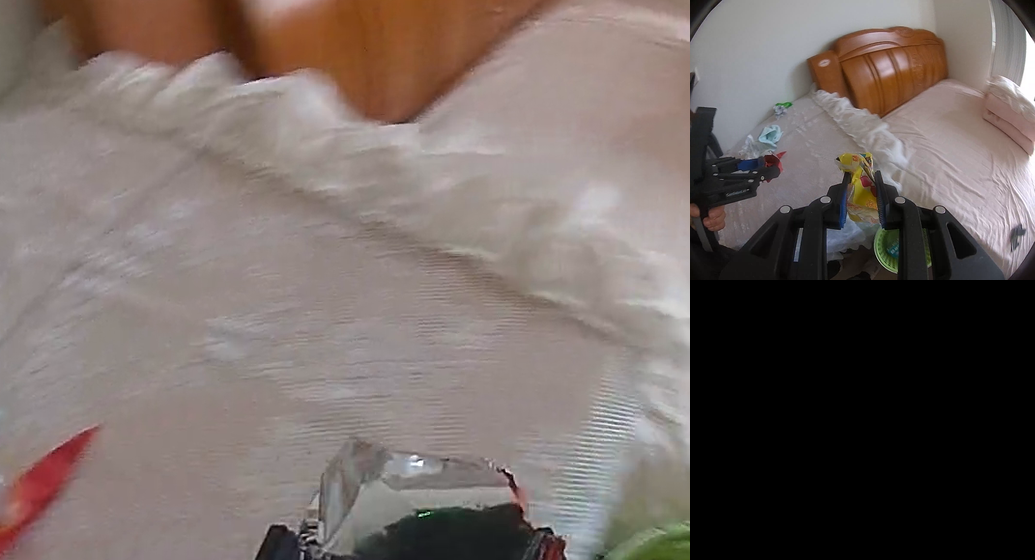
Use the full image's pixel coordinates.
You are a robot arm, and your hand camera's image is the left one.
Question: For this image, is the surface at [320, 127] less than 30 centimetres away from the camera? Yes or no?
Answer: no

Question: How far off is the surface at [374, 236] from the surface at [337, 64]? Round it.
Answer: approx. 45 centimetres

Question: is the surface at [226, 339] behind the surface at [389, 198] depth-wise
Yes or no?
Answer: no

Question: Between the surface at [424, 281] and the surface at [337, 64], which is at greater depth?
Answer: the surface at [337, 64]

